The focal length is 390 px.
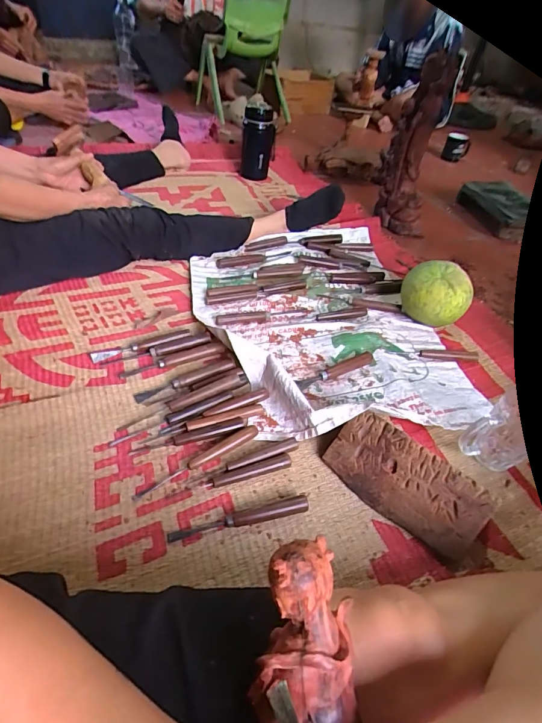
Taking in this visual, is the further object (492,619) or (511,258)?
(511,258)

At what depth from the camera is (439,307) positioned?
2.492ft

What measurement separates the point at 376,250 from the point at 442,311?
0.34 meters

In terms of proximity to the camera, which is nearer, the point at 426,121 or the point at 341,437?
the point at 341,437

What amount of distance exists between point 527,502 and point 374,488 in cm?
22.7

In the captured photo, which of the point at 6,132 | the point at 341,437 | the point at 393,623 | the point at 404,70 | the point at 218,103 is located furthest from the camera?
the point at 404,70

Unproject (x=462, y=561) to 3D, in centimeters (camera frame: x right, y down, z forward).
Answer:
(23.4, 24.5, 48.0)

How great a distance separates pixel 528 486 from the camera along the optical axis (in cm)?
57.1

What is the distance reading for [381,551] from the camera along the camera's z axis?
486 millimetres

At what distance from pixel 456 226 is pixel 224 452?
41.93 inches

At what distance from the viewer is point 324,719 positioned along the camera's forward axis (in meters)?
0.26

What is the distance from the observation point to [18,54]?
5.150 feet

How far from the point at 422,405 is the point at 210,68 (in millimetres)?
1722

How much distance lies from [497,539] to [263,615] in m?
0.36

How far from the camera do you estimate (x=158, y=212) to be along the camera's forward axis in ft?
2.74

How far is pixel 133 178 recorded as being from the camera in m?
1.19

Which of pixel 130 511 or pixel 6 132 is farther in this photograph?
pixel 6 132

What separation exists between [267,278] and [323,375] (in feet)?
1.01

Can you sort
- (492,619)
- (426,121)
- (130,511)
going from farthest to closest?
(426,121)
(130,511)
(492,619)

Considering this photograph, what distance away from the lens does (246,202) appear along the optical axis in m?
1.18

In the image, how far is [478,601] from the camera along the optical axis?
38.3cm

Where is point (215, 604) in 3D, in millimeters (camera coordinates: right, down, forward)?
(-47, 209, 339)

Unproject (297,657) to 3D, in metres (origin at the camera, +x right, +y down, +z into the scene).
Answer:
(0.016, 0.186, 0.247)
